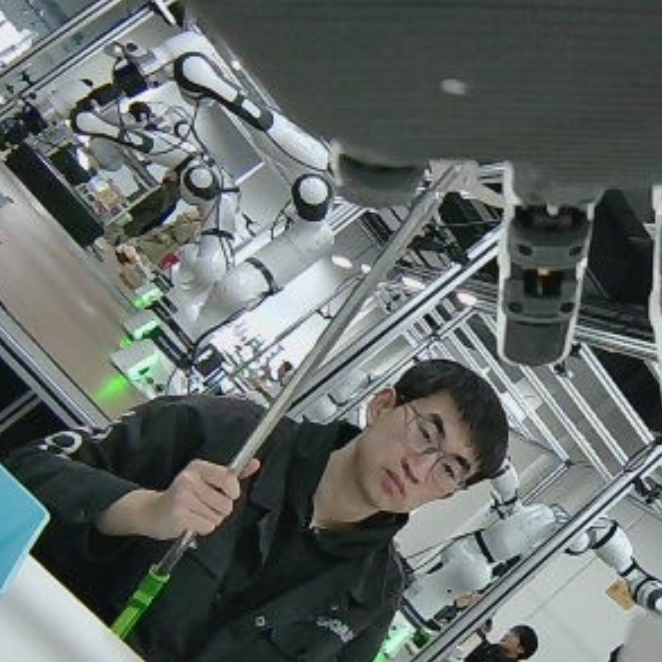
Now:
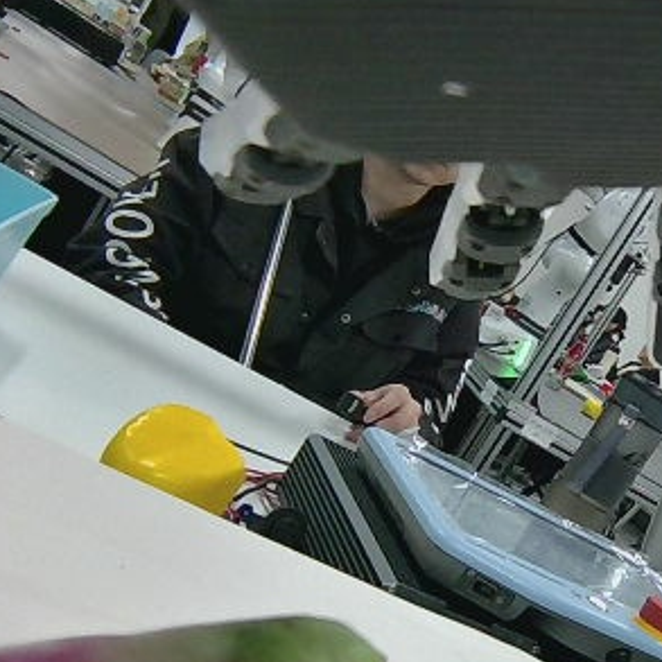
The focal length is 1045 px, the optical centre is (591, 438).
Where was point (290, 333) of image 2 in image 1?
[199, 613]
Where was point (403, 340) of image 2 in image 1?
[305, 654]
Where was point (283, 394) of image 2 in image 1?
out of view
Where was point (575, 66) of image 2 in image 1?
on the gripper
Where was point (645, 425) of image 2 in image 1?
out of view
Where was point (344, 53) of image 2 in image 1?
on the gripper
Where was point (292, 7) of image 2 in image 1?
on the gripper
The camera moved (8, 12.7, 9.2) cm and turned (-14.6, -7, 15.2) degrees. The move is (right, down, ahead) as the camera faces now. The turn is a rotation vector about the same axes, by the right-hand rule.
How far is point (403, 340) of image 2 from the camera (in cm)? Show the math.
Match in image 1: (305, 654)
Lens distortion: small
Without the rotation = (305, 654) rotated by (14.6, 7, -15.2) degrees = (472, 433)
Parallax in y = 433 - 340 = 93 px
Pixels from centre = 433 - 438 = -5 px
Depth = (focal length · move down - pixels from centre · move ahead) / parallax = (1045 · 12.7 - (-5) · 9.2) / 93 = (13271.5 - (-46)) / 93 = 13317.5 / 93 = 143.2 cm
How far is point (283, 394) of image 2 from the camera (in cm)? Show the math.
Match in image 1: out of view, so can't triangulate
Estimated depth ≈ 114.1 cm
